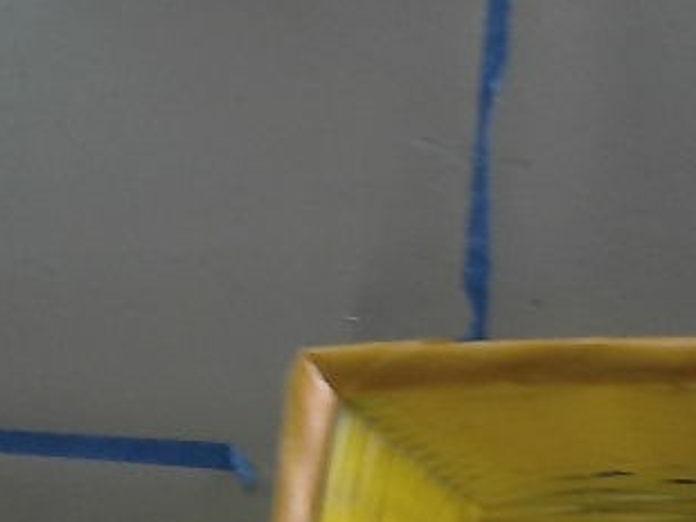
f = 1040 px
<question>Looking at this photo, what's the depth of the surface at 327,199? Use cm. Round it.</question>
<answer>40 centimetres</answer>
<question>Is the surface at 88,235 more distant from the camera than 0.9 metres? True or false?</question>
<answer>False</answer>
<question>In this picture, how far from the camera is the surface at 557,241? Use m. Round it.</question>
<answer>0.35 metres</answer>
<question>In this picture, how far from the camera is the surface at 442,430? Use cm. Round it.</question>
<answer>31 centimetres</answer>
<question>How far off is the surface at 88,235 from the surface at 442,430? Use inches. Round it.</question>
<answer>8 inches</answer>
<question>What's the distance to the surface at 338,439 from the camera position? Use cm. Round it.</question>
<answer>30 centimetres</answer>
